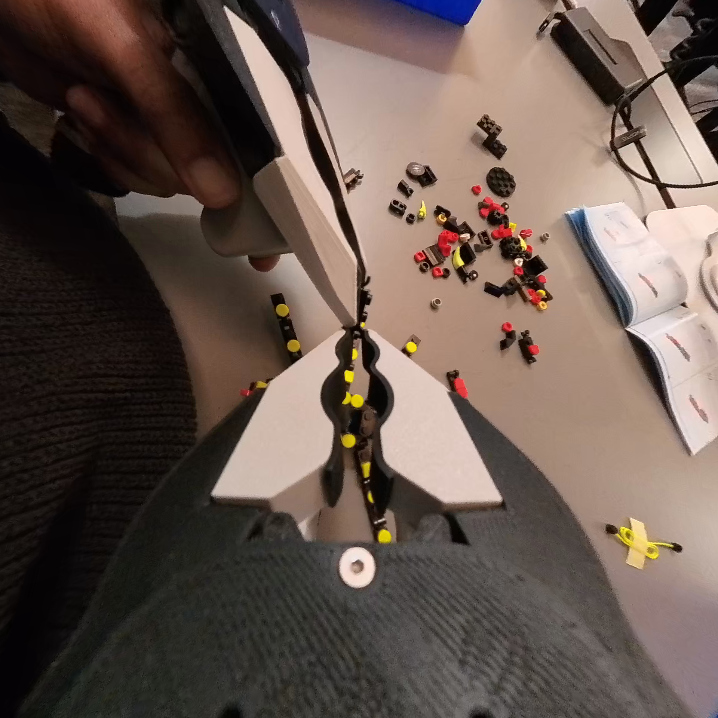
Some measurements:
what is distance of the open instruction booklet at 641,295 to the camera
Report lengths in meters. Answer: The open instruction booklet at 641,295 sits about 0.297 meters away.
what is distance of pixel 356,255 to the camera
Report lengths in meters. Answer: Pixel 356,255 sits about 0.139 meters away.
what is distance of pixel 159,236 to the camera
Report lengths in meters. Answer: Pixel 159,236 sits about 0.194 meters away.
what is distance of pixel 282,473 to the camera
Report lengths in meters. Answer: Pixel 282,473 sits about 0.069 meters away.
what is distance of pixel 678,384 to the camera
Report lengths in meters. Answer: Pixel 678,384 sits about 0.292 meters away.
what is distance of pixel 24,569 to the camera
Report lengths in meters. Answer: Pixel 24,569 sits about 0.097 meters away.
